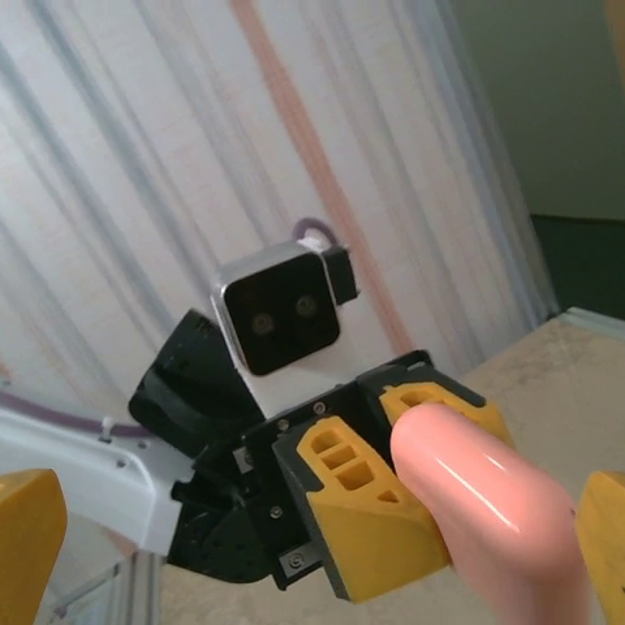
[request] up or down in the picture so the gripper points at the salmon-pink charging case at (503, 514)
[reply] Down from the camera's view.
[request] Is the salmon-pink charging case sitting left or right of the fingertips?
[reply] Looks like right.
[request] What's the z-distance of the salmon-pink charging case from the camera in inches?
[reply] It's roughly 4 inches from the lens.
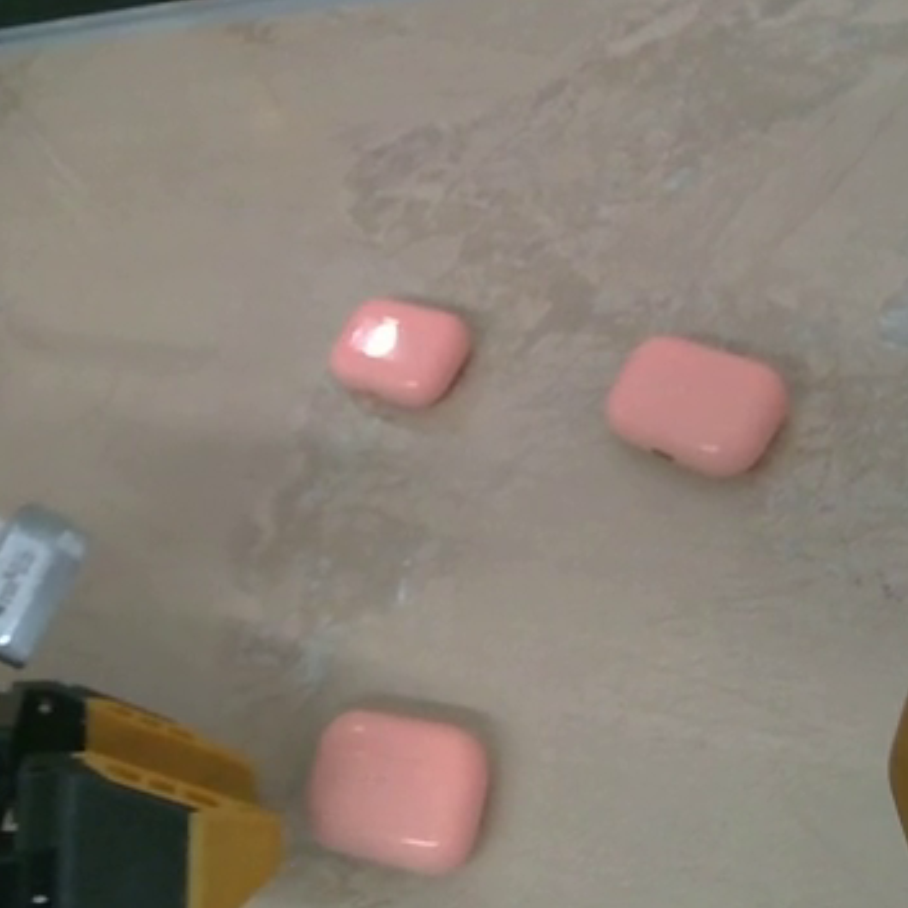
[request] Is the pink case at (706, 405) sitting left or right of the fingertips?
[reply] Looks like right.
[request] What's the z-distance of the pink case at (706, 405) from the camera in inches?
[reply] It's roughly 14 inches from the lens.
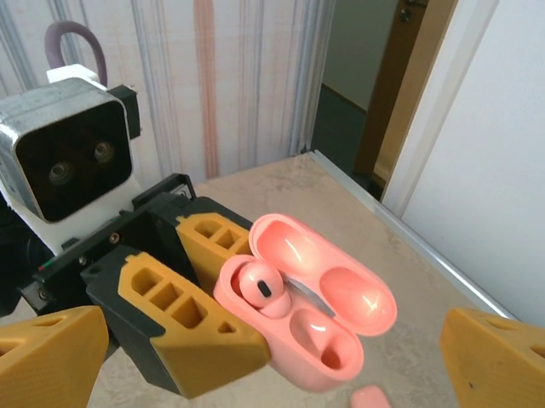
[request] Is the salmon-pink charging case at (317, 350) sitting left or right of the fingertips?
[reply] Looks like right.
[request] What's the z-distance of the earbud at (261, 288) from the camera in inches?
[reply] It's roughly 5 inches from the lens.
